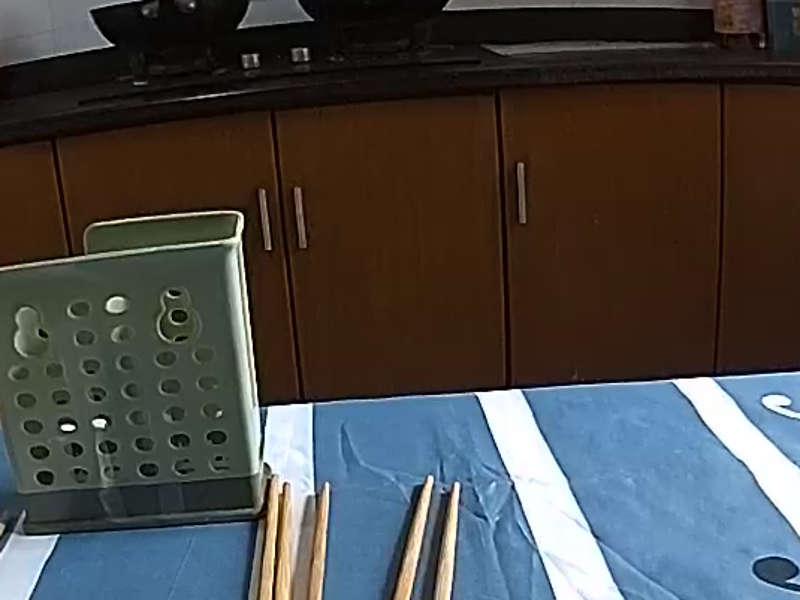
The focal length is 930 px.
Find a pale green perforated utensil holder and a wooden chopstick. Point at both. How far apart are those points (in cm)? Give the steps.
Pale green perforated utensil holder: pixel (118, 358), depth ≈ 42.8 cm
Wooden chopstick: pixel (408, 561), depth ≈ 40.7 cm
Offset in the image plane ≈ 16.3 cm
Depth offset = 42.8 - 40.7 = 2.1 cm
Total distance = √(offset in the image plane² + depth offset²) = √(16.3² + 2.1²) = 16.4 cm
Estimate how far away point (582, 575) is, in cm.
39.5
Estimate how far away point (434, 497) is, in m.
0.470
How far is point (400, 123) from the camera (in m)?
1.497
